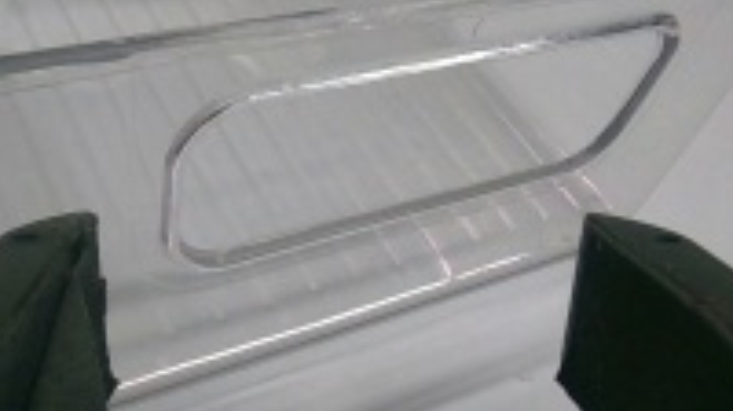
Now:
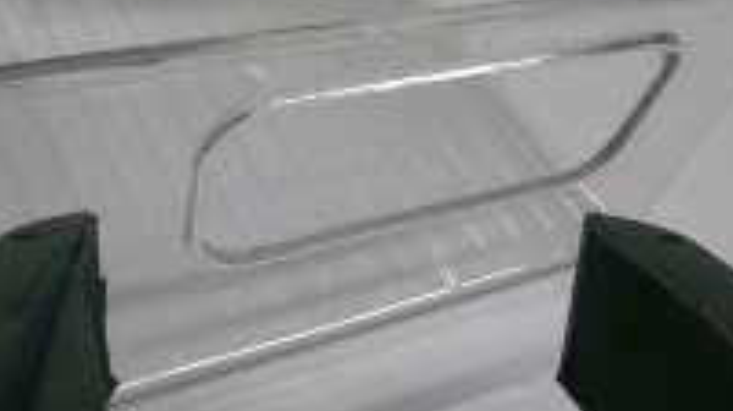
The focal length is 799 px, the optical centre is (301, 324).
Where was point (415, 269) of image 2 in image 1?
[409, 262]
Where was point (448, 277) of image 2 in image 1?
[445, 268]
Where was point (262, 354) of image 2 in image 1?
[250, 354]
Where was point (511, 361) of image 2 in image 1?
[509, 356]
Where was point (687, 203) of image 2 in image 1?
[686, 188]
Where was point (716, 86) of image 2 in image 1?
[717, 68]
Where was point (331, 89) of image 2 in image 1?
[313, 81]
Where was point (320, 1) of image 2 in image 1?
out of view
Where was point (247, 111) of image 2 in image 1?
[222, 107]
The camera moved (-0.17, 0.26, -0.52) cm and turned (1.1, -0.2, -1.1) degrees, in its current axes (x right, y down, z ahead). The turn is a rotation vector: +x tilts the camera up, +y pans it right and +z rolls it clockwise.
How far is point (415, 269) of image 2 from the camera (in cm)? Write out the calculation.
Match in image 1: (409, 262)
Lens distortion: small
Corrected for the turn = (409, 262) rotated by (-1.1, 0.2, 1.1) degrees = (413, 279)
Disparity in y = 279 - 269 = 10 px
Pixels from centre = 279 - 324 = -45 px
Depth = (focal length × move down - pixels from centre × move ahead) / disparity = (799 × 0.26 - (-45) × (-0.52)) / 10 = (207.74 - 23.4) / 10 = 184.34 / 10 = 18.4 cm
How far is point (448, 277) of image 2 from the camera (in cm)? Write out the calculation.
Match in image 1: (445, 268)
Lens distortion: small
Corrected for the turn = (445, 268) rotated by (-1.1, 0.2, 1.1) degrees = (449, 286)
Disparity in y = 286 - 277 = 9 px, too small to triangulate
Estimated depth ≈ 18.5 cm
